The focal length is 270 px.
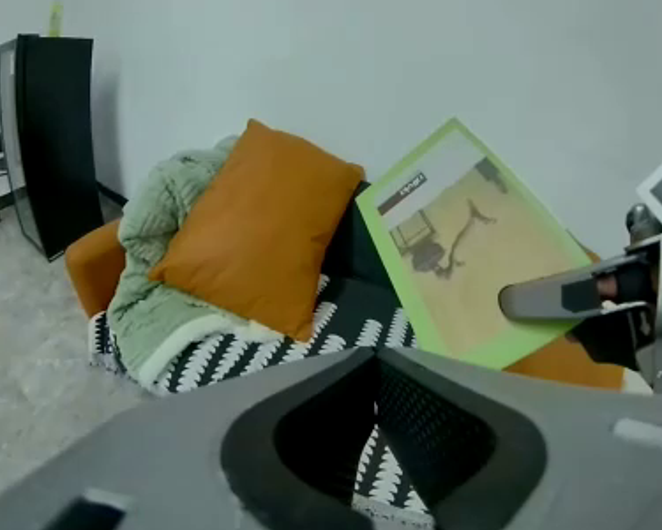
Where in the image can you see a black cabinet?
[48,133]

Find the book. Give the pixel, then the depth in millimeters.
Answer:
[470,239], 214 millimeters

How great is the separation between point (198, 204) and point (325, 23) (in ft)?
2.07

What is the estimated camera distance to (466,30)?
0.47 m

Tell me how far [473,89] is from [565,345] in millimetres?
673

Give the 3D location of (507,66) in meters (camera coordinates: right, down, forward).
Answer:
(0.444, -0.505, 0.471)

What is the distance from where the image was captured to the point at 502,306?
18.2cm

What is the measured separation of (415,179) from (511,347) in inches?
7.51

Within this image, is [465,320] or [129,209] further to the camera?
[129,209]

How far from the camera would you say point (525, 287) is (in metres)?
0.16

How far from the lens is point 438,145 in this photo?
25.7cm

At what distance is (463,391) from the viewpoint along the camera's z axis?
6.8 centimetres

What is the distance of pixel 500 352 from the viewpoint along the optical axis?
178 millimetres

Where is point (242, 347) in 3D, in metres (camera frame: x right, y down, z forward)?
(-0.198, 0.185, 0.598)

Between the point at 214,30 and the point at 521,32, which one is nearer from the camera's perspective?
the point at 521,32

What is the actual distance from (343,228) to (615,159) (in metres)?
0.84

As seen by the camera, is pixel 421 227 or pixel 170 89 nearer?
pixel 421 227

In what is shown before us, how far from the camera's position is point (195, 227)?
59.8cm

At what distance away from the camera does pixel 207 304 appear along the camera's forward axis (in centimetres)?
61.2
